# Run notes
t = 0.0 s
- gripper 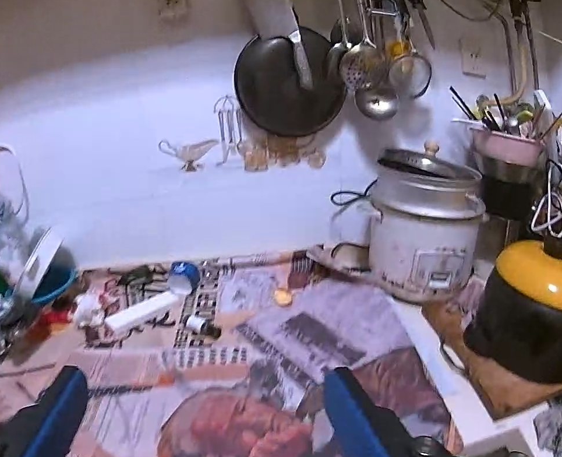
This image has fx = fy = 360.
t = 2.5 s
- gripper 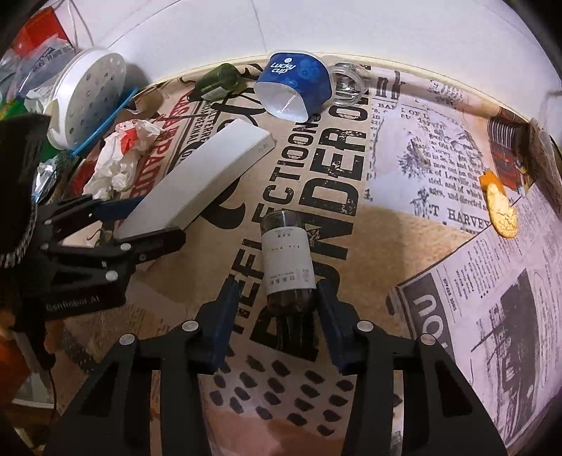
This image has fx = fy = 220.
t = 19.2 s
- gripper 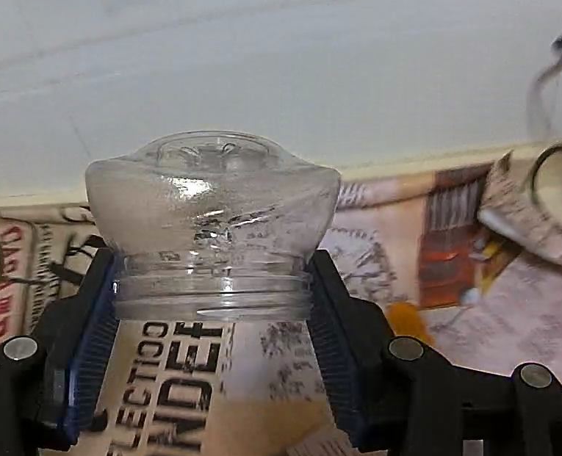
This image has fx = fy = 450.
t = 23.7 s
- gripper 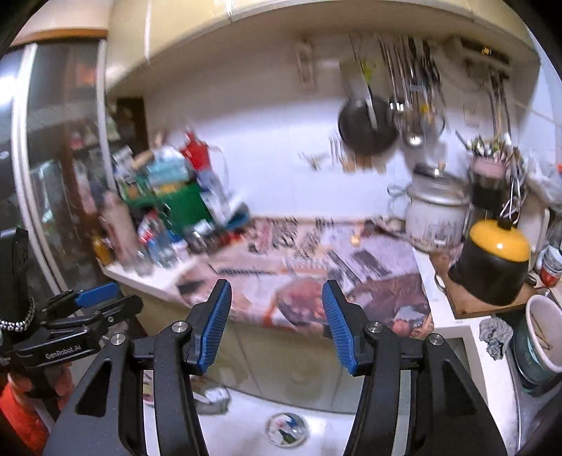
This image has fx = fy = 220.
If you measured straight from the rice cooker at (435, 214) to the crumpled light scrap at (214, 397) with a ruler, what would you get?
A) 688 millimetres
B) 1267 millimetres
B

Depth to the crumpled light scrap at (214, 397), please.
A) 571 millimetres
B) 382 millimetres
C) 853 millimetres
C

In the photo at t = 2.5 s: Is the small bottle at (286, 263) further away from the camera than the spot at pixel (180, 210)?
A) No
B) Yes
A

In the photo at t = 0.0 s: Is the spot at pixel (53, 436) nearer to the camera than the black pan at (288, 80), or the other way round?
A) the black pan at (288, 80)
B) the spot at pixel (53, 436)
B

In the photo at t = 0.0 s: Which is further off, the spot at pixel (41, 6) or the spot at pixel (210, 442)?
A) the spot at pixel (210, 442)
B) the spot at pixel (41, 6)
B

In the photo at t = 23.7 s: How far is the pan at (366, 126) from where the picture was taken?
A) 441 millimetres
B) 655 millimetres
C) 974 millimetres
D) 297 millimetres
B

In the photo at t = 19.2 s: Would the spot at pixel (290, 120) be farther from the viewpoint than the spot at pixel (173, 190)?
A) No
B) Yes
B

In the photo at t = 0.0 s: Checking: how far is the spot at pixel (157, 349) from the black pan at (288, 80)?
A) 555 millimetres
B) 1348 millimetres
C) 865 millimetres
A

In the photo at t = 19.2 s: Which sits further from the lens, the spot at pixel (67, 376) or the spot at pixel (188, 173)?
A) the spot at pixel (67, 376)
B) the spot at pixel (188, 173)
B

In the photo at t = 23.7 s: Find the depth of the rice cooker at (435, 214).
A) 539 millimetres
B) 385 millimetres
A

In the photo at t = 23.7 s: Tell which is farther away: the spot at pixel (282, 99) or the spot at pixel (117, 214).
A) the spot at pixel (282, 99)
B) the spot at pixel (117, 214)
A

